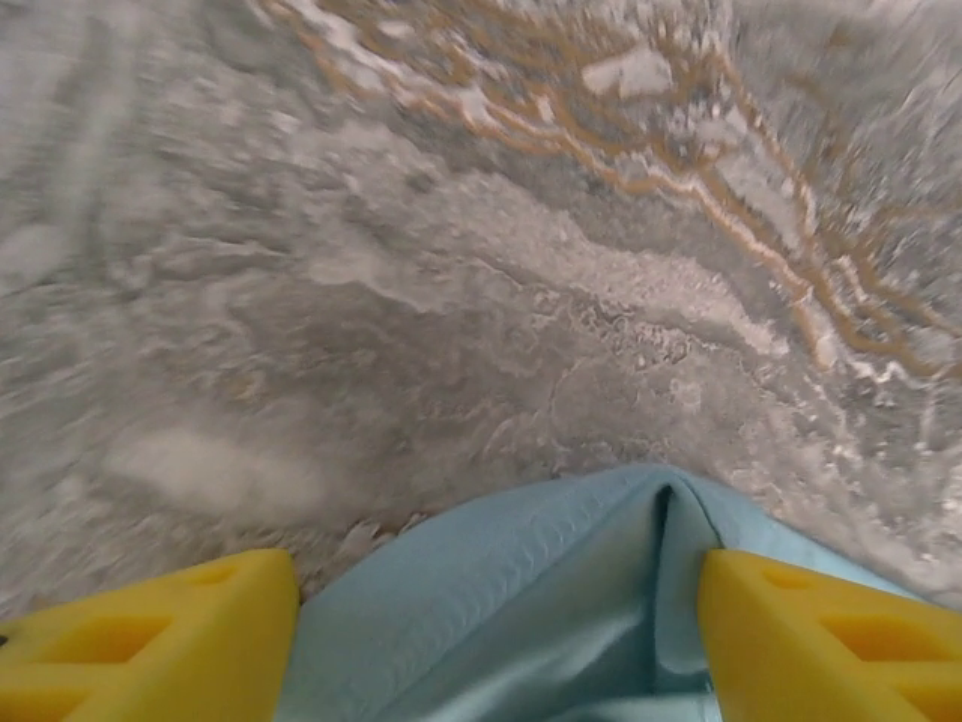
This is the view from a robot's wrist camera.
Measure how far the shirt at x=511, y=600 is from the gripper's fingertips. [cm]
0.6 cm in a straight line.
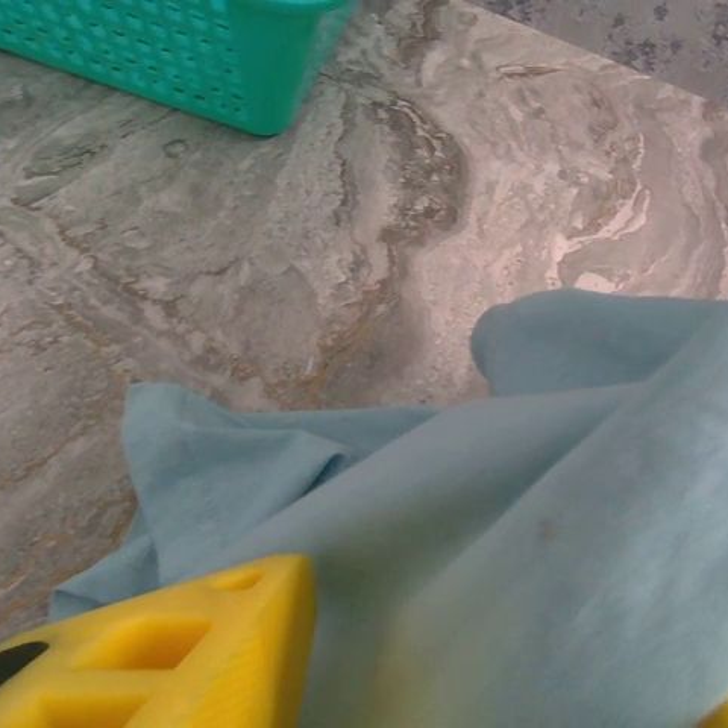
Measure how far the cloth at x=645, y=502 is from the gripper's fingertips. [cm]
4.3 cm in a straight line.
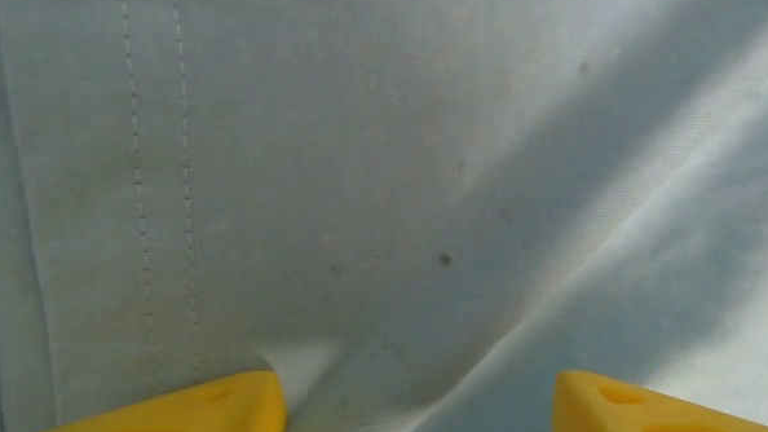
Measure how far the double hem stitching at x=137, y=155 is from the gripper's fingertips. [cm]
6.2 cm in a straight line.
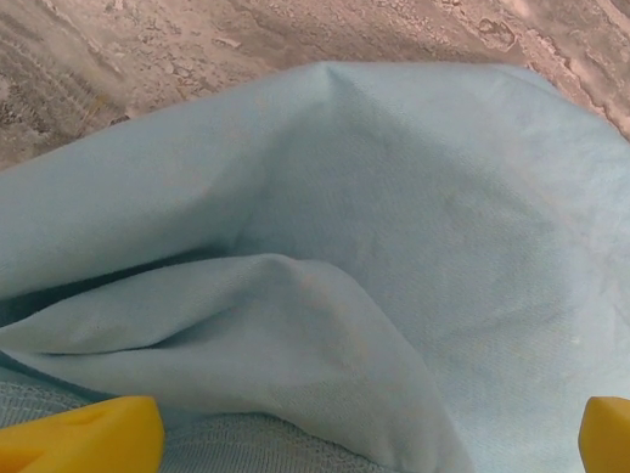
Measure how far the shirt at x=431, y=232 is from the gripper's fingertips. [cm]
6.9 cm in a straight line.
